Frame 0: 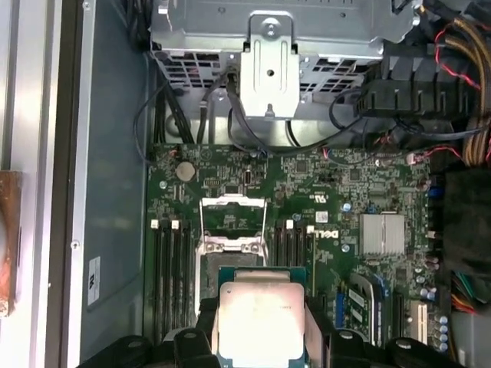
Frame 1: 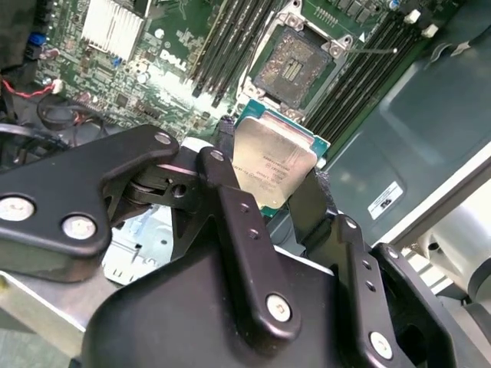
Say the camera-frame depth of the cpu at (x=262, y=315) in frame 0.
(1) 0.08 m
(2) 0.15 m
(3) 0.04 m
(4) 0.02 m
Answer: 2
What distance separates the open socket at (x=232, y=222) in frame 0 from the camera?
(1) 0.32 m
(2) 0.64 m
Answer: 1
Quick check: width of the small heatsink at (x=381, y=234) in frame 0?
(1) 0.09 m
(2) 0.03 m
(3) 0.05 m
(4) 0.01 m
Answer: 3
